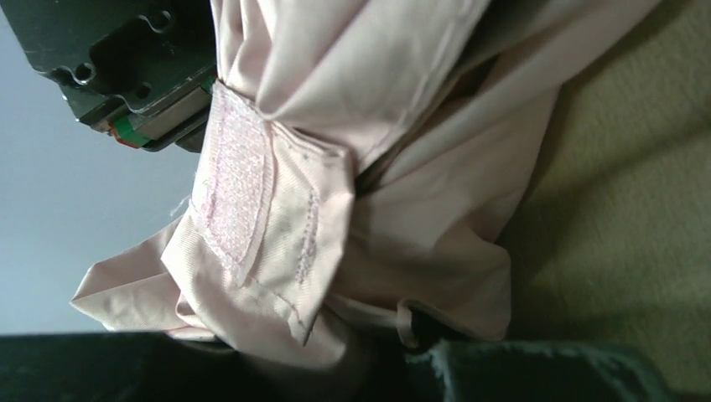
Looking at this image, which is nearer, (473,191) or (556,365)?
(556,365)

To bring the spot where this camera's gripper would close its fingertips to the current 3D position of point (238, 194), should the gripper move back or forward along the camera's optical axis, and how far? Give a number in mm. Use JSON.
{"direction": "back", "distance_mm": 73}

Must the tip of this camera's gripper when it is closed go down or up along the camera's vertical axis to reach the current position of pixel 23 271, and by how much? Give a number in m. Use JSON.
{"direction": "down", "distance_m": 0.081}

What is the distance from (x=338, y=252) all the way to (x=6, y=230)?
73.1 cm

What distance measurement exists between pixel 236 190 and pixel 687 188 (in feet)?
0.26

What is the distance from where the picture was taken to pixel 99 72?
0.08m

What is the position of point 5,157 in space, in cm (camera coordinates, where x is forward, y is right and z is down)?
(58.5, -57.9, -7.3)

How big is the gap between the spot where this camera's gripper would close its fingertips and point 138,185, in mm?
622

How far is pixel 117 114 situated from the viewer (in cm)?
8.7

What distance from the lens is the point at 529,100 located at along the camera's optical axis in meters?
0.06

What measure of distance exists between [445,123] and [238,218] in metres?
0.05

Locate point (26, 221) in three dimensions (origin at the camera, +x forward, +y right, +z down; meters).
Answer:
(0.565, -0.527, 0.030)

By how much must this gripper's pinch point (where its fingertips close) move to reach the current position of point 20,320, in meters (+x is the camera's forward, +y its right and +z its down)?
(0.375, -0.488, 0.148)

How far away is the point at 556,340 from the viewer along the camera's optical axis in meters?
0.08

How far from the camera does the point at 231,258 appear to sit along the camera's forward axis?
77mm

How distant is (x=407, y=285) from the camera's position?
73 mm

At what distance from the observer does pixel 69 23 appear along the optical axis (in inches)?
3.21

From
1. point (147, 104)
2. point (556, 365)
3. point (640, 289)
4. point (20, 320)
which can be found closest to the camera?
point (556, 365)

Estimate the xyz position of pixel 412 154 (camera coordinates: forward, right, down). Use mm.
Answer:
(62, 9, -8)

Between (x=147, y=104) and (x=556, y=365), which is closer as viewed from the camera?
(x=556, y=365)

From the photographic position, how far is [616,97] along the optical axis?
6.0 centimetres

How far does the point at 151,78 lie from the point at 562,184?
0.09m

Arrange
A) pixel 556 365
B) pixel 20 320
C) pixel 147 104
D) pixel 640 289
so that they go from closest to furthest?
pixel 556 365, pixel 640 289, pixel 147 104, pixel 20 320

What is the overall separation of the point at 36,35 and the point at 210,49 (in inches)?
1.55

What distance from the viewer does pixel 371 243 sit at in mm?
70

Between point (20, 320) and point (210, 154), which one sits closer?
point (210, 154)
